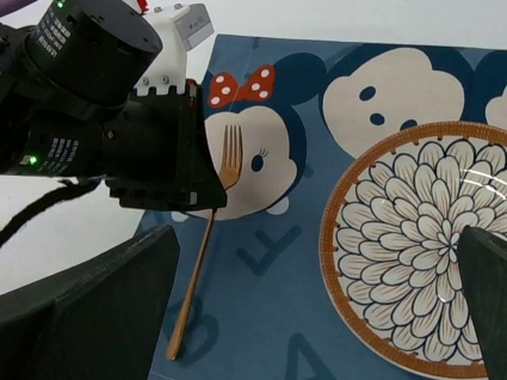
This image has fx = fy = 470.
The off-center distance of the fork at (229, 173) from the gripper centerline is 0.087 m to the left.
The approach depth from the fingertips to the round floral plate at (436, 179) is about 0.178 m.
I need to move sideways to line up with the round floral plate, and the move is 0.104 m to the right.
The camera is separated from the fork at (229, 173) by 0.472 m.
